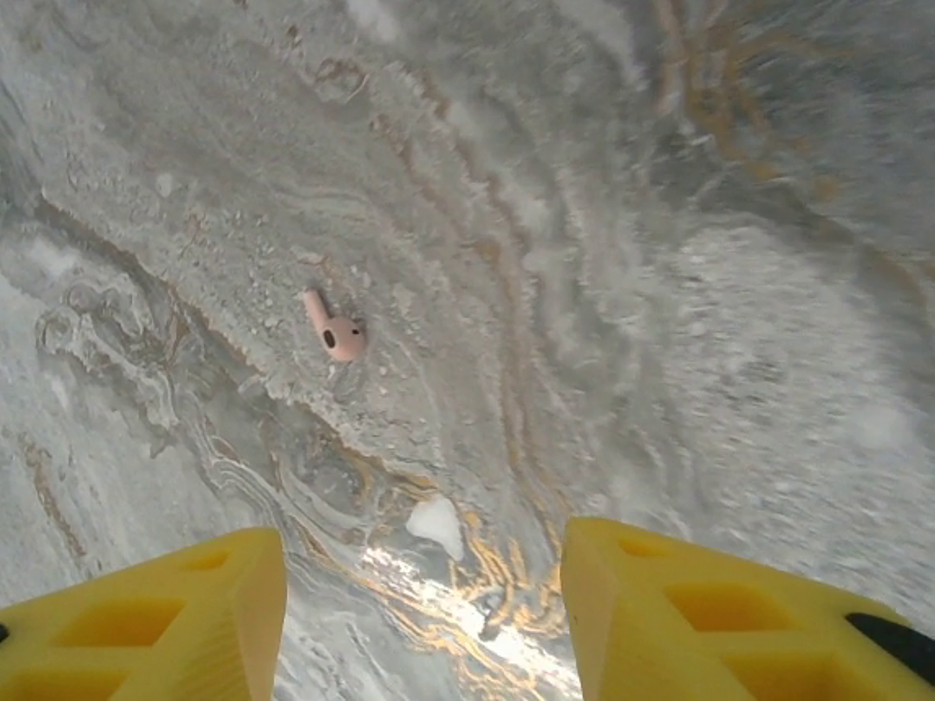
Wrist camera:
Along the gripper's pointing direction, the pinkish-white bean-sized earbud lies ahead of the fingertips by 11.9 cm.
Relative to the end effector, the pinkish-white bean-sized earbud falls on the left.
